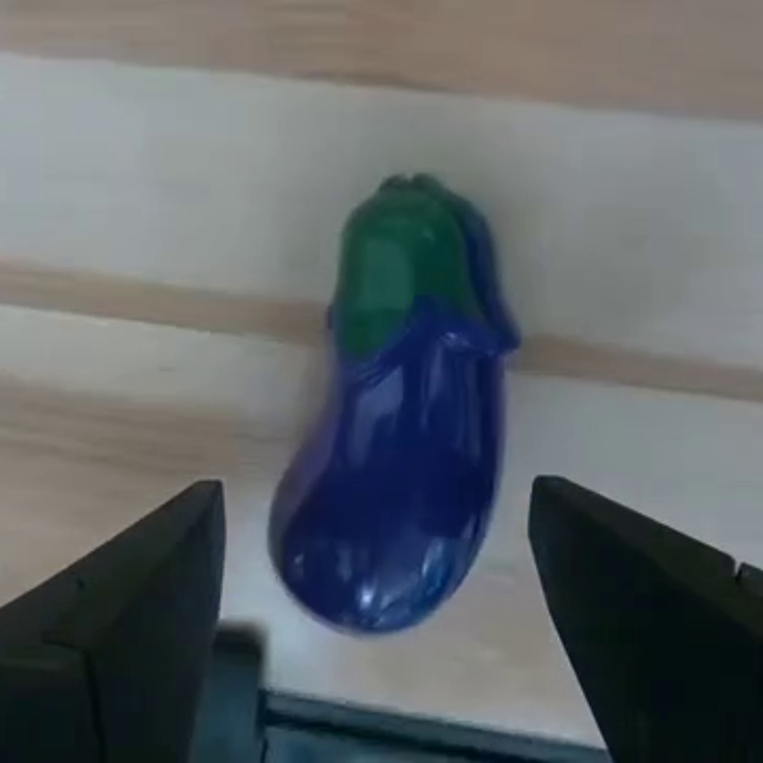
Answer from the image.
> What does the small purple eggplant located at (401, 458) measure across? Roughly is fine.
Close to 1 inch.
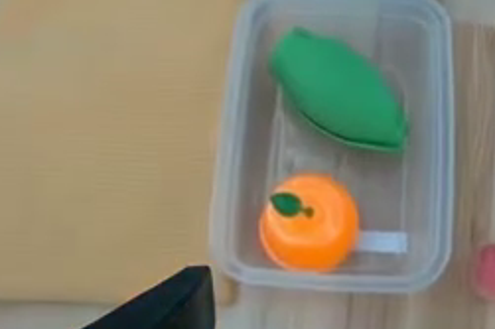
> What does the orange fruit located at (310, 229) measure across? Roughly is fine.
Close to 2 inches.
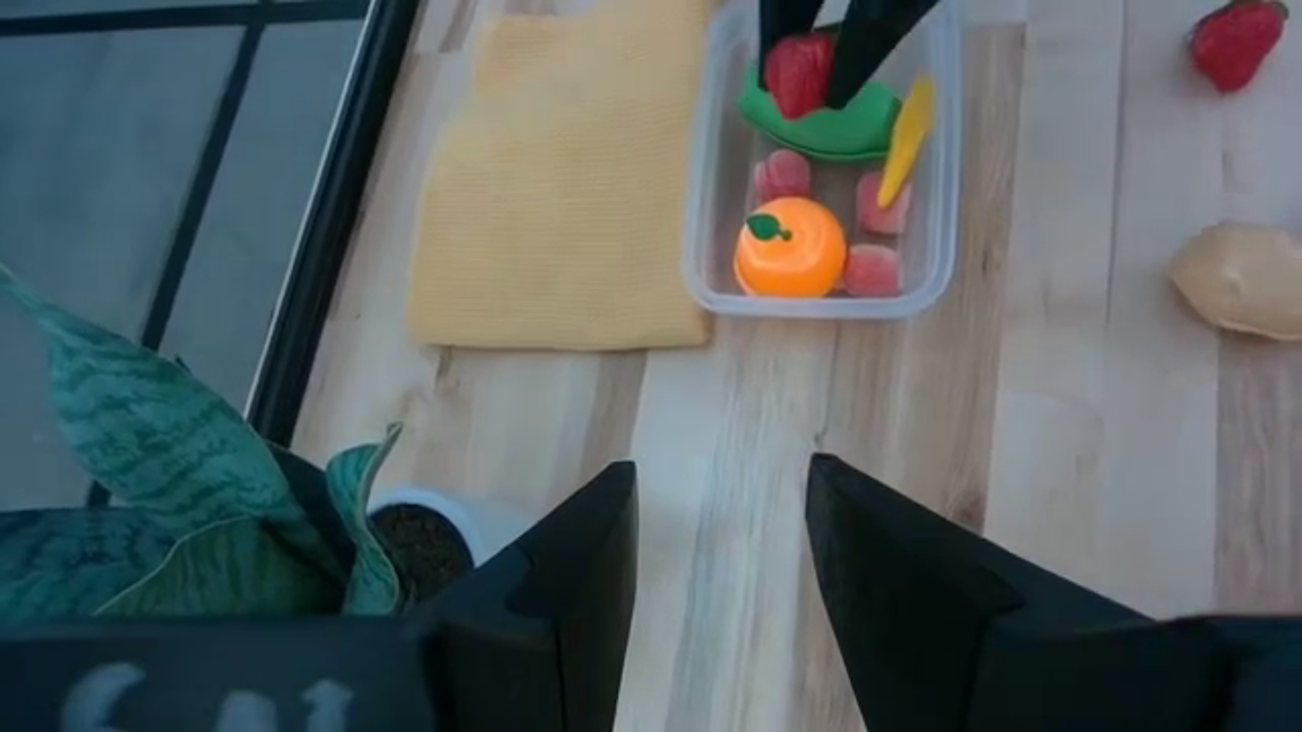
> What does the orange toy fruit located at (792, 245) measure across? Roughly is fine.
Close to 2 inches.
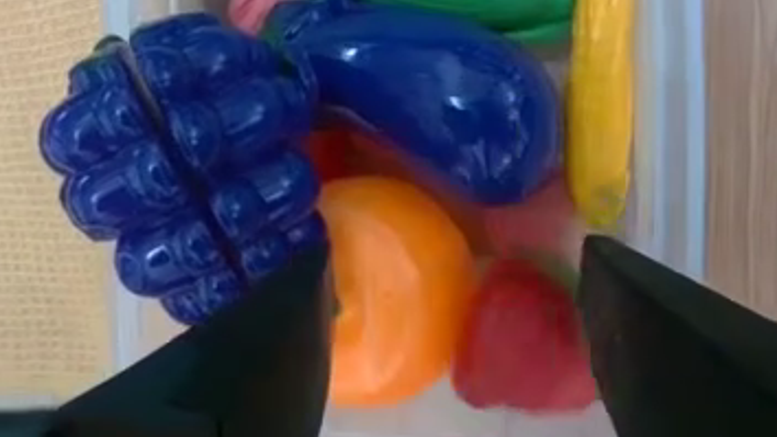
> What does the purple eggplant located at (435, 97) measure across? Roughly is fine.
Close to 1 inch.
